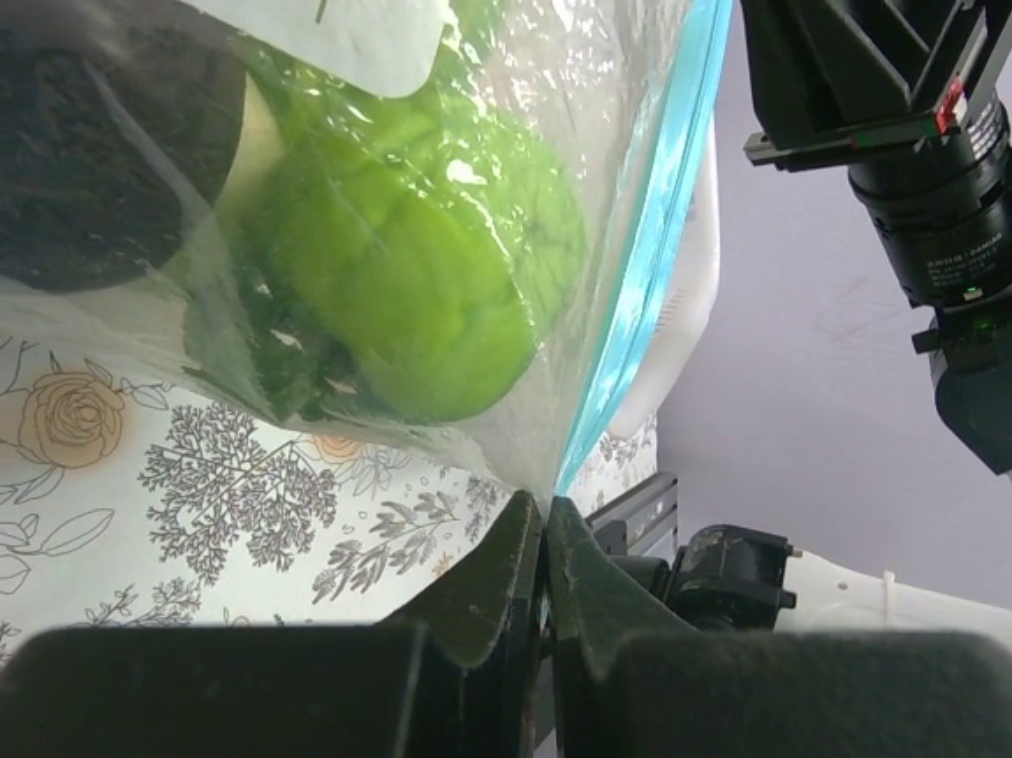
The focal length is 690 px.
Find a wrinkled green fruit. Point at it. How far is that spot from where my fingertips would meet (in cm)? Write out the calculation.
Where the fingertips would meet: pixel (543, 512), depth: about 14.9 cm
Wrinkled green fruit: pixel (419, 218), depth: about 10.7 cm
Forward = object depth - fingertip depth = 10.7 - 14.9 = -4.2 cm
Right of the fingertips: about -1.9 cm
Down from the fingertips: about -5.1 cm
Distance = sqrt(forward^2 + right^2 + down^2) = sqrt((-4.2)^2 + (-1.9)^2 + (-5.1)^2) = 6.9 cm
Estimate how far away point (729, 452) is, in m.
0.753
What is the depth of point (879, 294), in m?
0.677
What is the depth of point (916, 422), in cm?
67.7
